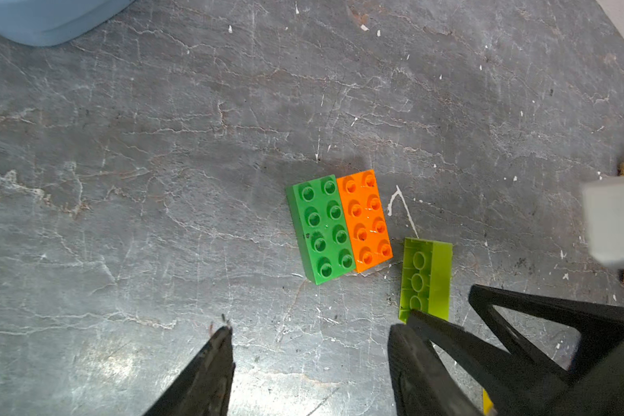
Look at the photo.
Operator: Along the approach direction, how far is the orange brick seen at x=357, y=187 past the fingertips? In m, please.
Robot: 0.109 m
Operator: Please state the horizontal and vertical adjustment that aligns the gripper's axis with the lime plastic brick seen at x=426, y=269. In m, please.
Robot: Right by 0.086 m, down by 0.050 m
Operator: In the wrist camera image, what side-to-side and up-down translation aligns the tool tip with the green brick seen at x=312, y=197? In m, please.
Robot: Left by 0.001 m, up by 0.008 m
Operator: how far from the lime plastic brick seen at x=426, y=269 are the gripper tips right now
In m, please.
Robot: 0.137 m
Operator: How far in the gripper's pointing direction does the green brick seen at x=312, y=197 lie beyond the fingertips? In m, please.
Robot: 0.092 m
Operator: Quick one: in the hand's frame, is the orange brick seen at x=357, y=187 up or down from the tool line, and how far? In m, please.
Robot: Up by 0.006 m
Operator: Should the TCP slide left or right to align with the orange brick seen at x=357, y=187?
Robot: Right
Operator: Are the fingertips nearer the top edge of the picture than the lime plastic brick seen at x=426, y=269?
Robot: No
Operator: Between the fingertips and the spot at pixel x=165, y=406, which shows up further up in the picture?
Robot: The fingertips
